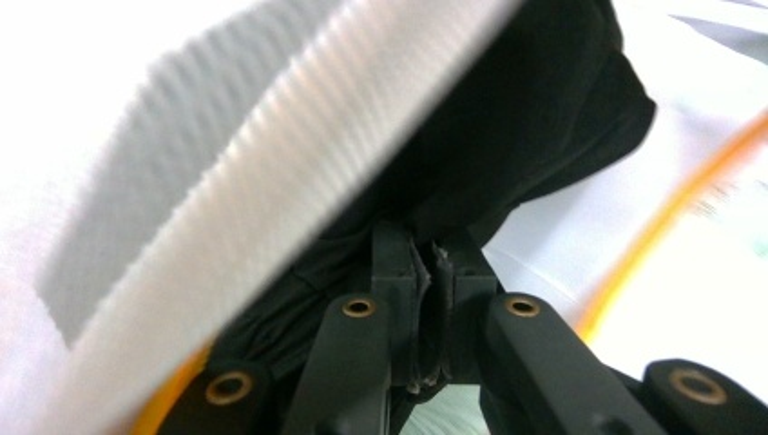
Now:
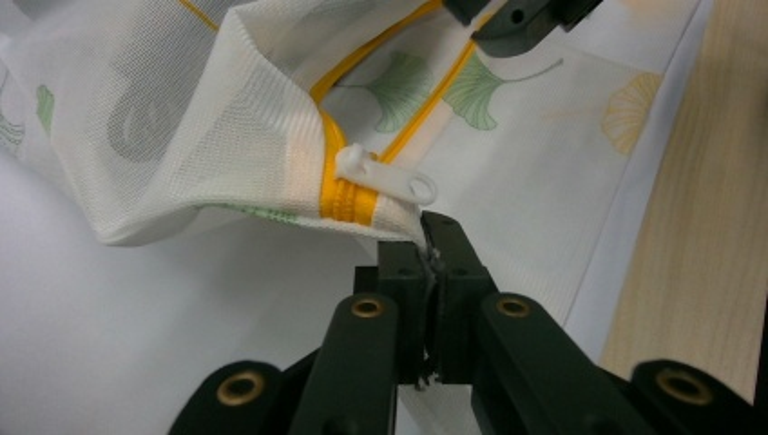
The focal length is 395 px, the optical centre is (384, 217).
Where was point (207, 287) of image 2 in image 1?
out of view
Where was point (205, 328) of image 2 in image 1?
out of view
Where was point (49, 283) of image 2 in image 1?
out of view
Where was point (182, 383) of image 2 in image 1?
out of view
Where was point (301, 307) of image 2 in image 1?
out of view
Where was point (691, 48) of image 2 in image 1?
out of view
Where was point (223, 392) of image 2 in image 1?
on the gripper
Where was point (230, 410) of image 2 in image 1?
on the gripper
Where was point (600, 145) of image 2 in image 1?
out of view
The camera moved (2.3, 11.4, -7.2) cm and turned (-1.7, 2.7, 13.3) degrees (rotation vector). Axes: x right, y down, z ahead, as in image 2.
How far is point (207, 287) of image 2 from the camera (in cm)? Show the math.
Same point in image 1: out of view, so can't triangulate
Depth by eye: about 15.2 cm
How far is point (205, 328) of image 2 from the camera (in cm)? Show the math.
Same point in image 1: out of view, so can't triangulate
Depth by eye: about 14.4 cm
